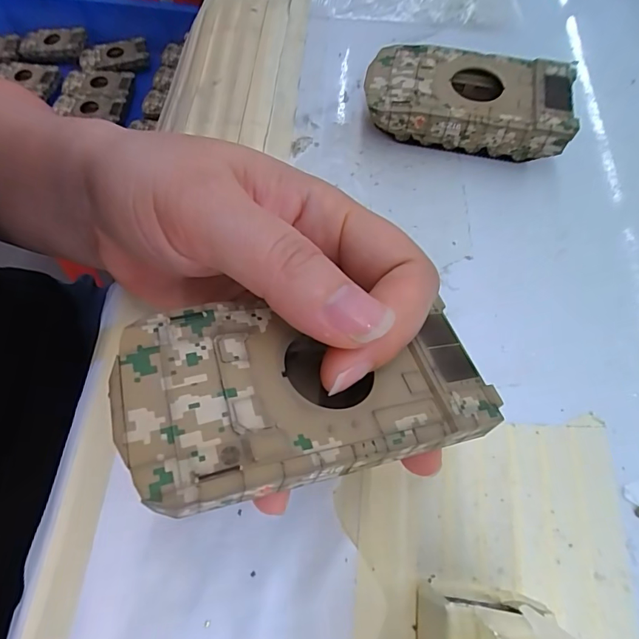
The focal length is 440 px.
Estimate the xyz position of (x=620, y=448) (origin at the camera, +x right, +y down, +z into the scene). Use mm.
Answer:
(113, 48, 164)

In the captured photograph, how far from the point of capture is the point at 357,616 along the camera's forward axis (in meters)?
0.14

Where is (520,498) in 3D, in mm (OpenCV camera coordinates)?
(72, 64, 157)

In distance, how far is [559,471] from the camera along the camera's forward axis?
161 mm

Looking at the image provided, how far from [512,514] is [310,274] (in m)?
0.12

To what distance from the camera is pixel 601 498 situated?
0.16m

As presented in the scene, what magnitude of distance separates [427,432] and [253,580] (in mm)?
81

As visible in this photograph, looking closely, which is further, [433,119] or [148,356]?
[433,119]

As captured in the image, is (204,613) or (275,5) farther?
(275,5)

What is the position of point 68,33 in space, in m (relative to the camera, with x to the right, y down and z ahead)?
(-0.361, -0.412, 0.629)

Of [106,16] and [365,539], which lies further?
[106,16]

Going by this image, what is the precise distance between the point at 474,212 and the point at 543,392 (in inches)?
3.48

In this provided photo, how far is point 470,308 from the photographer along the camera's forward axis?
0.19m

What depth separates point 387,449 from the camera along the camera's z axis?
108mm

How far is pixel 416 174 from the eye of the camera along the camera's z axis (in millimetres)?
218

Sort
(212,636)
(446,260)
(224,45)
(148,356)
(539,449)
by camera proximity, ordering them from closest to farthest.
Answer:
(148,356)
(212,636)
(539,449)
(446,260)
(224,45)

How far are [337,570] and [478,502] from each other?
55mm

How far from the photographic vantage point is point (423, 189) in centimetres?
21.3

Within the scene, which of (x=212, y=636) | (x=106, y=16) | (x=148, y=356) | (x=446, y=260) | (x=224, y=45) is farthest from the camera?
(x=106, y=16)

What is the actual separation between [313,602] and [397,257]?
0.370 ft

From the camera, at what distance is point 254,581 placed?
0.470 feet

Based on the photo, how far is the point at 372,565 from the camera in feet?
0.48

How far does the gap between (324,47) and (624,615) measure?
0.29 metres
